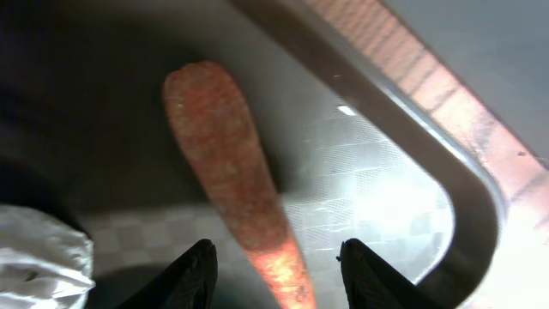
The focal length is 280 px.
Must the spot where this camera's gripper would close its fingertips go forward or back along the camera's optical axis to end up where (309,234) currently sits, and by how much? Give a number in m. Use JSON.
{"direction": "forward", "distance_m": 0.038}

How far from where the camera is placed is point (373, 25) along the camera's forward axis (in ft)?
0.36

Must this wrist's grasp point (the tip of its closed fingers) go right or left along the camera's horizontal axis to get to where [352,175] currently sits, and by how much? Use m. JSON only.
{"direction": "right", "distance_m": 0.035}

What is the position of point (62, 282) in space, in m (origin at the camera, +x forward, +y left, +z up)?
(0.105, 0.082, -0.049)

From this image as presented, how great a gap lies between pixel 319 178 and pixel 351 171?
0.01 metres

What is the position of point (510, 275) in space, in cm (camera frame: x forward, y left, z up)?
(14.6, -12.4, -6.4)

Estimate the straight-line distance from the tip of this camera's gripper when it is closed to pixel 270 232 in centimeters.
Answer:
2.5

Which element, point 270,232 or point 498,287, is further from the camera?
point 498,287

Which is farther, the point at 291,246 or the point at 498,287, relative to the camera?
the point at 498,287

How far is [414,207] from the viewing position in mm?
131

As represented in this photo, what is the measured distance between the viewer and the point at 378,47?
112mm

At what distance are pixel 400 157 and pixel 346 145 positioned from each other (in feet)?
0.08

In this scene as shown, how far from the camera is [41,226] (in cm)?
10.8

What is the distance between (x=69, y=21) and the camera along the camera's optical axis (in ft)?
0.34

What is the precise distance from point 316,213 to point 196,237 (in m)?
0.06

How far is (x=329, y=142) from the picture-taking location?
0.12 meters

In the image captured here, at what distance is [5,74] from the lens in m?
0.11

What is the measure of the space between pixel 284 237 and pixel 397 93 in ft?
0.25

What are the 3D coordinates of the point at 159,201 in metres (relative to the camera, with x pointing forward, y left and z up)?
(0.126, 0.053, -0.021)

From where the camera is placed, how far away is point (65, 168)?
4.72 inches

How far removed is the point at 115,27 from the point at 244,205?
0.282 ft

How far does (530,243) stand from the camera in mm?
141

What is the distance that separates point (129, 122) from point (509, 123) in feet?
0.54

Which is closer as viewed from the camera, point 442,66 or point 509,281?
point 442,66

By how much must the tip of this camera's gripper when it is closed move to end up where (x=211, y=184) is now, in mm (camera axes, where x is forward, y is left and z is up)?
(19, 26, 22)
